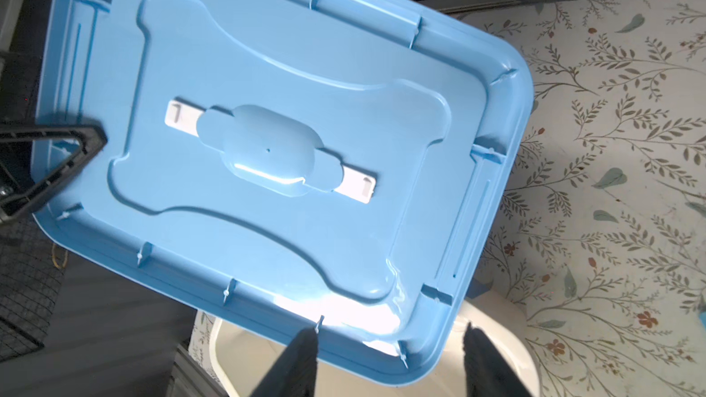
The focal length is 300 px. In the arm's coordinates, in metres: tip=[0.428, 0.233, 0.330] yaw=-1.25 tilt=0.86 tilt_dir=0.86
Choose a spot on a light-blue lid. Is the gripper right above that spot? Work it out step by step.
Light-blue lid: pixel (278, 142)
Spot straight below the gripper: (525, 275)
Error right in the picture: about -0.103 m
Error up in the picture: about 0.091 m
Picture right, in the arm's axes = (cos(yaw), sin(yaw)) = (cos(-1.25), sin(-1.25)) = (0.315, -0.949)
Picture up, in the arm's axes = (-sin(yaw), cos(yaw)) = (0.949, 0.315)
Move = error right * picture right + error up * picture up = -0.103 * (0.315, -0.949) + 0.091 * (0.949, 0.315) = (0.054, 0.126) m
Target = tip + move = (0.428, 0.233) + (0.054, 0.126) = (0.482, 0.359) m
Distance to move = sqrt(0.054^2 + 0.126^2) = 0.137 m
Lined up (within 0.02 m)? 0.137 >= 0.02, so no
